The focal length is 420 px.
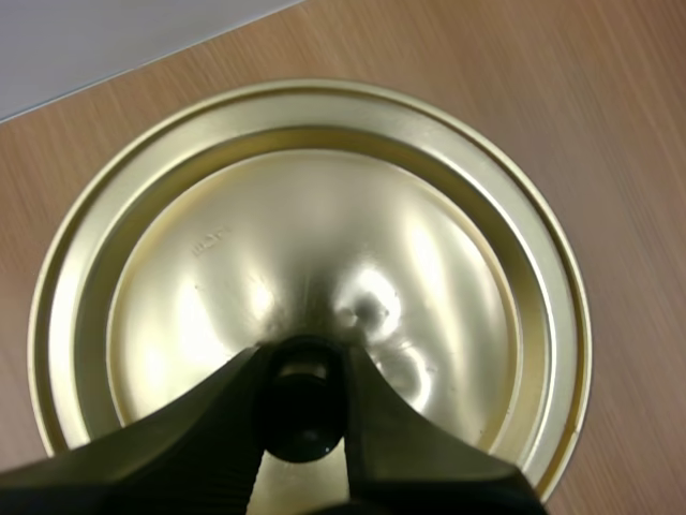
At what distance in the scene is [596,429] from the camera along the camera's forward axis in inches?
10.55

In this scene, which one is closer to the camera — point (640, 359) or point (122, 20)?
point (122, 20)

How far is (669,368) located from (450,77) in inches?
9.44

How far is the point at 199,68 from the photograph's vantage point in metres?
0.27

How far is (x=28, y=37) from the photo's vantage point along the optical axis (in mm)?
229

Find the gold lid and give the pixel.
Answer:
(322,235)

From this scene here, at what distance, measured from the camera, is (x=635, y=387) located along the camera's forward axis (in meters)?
0.27

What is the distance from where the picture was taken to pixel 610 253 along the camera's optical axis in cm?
27.4

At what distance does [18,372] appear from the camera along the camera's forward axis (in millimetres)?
257

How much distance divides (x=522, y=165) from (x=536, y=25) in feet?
0.32

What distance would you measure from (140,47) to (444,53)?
0.626ft

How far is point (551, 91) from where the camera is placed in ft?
0.91

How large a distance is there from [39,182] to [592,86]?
367 millimetres

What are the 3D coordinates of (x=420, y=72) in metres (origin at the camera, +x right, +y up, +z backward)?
(0.046, 0.121, -0.273)

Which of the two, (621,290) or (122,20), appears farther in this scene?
(621,290)

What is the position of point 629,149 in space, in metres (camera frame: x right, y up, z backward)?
(0.187, 0.072, -0.277)

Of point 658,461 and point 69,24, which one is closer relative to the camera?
point 69,24

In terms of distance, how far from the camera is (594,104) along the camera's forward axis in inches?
10.91
